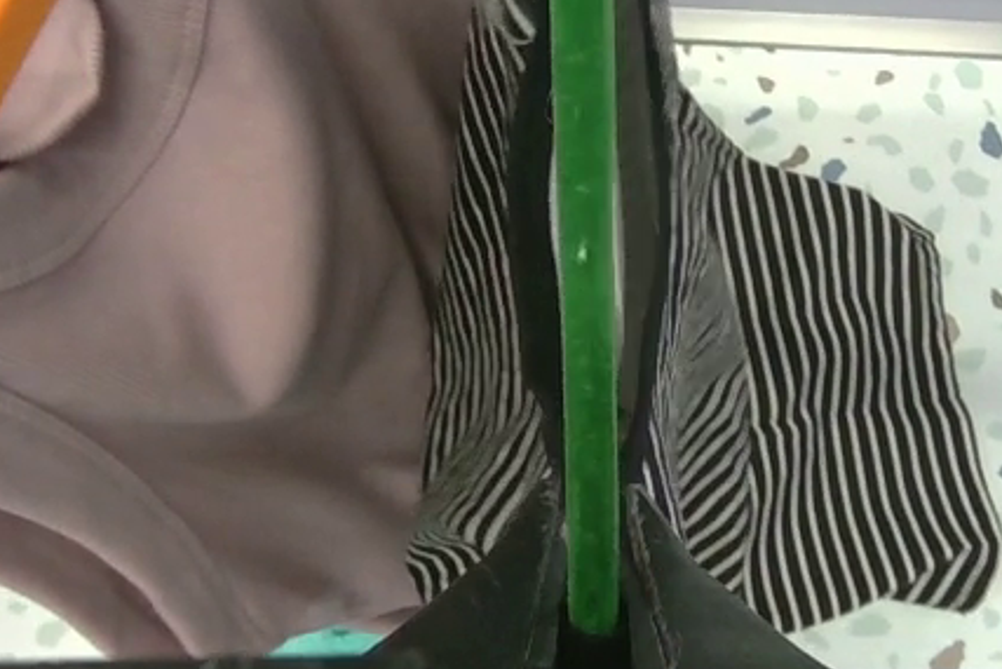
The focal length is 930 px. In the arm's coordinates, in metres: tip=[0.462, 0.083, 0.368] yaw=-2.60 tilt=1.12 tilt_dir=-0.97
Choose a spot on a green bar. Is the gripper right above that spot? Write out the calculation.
Green bar: pixel (580, 160)
Going straight down, the gripper lands at: (682, 573)
Offset right in the picture ≈ 0.007 m (measured in the arm's xy plane; from this camera angle, the point appears left of the landing spot)
Offset up in the picture ≈ 0.026 m
Picture right, in the arm's axes = (cos(yaw), sin(yaw)) = (cos(-2.60), sin(-2.60)) = (-0.857, -0.516)
Picture up, in the arm's axes = (-sin(yaw), cos(yaw)) = (0.516, -0.857)
Move = offset right × picture right + offset up × picture up = 0.007 × (-0.857, -0.516) + 0.026 × (0.516, -0.857) = (0.007, -0.026) m
New position = tip + move = (0.462, 0.083) + (0.007, -0.026) = (0.469, 0.057) m
Distance to move = √(0.007² + (-0.026)²) = 0.027 m
Lined up (within 0.02 m)? 0.027 ≥ 0.02, so no
